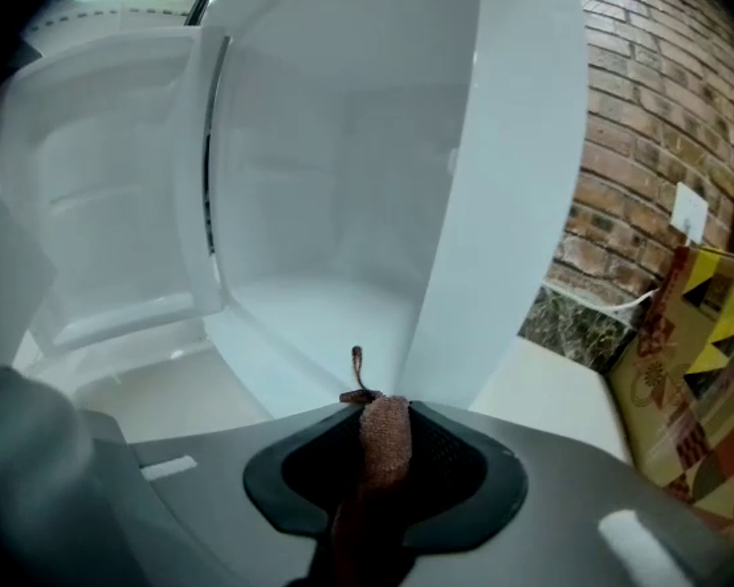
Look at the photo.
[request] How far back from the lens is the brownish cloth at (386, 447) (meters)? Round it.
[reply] The brownish cloth at (386, 447) sits about 0.08 metres away.
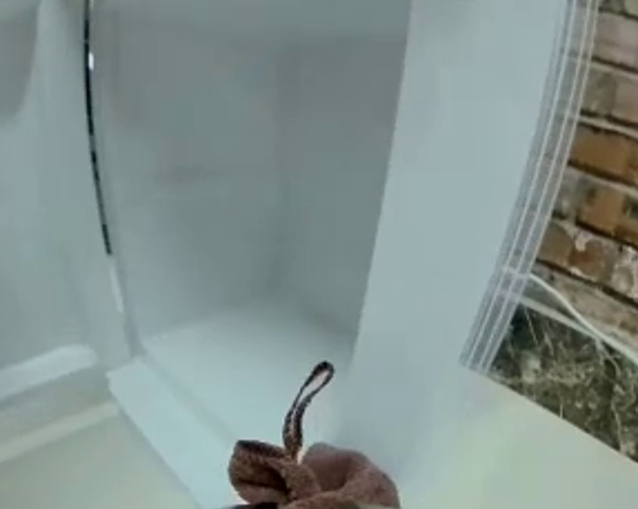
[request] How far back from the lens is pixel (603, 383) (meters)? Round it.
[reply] Pixel (603, 383) sits about 0.32 metres away.
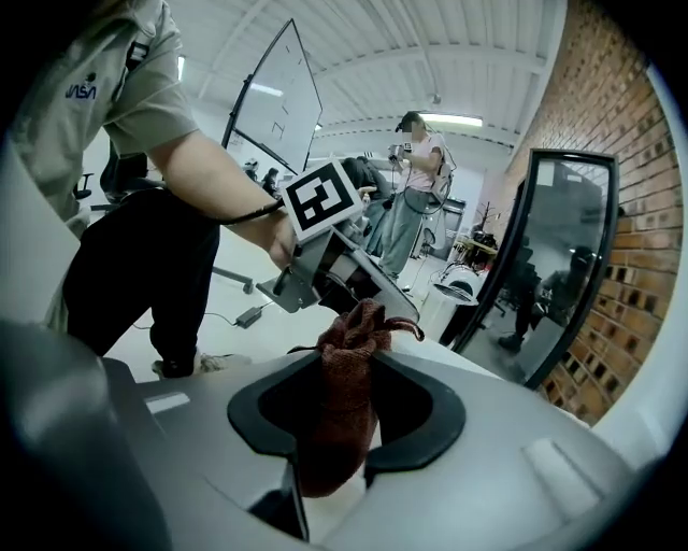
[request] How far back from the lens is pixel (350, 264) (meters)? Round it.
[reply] Pixel (350, 264) sits about 0.15 metres away.
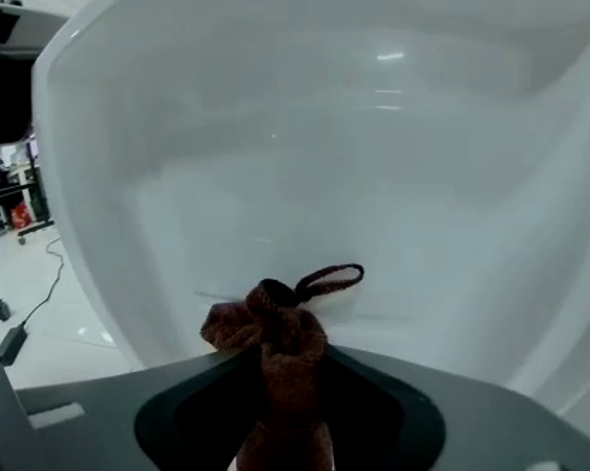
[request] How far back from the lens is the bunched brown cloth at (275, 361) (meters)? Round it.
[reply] The bunched brown cloth at (275, 361) sits about 0.09 metres away.
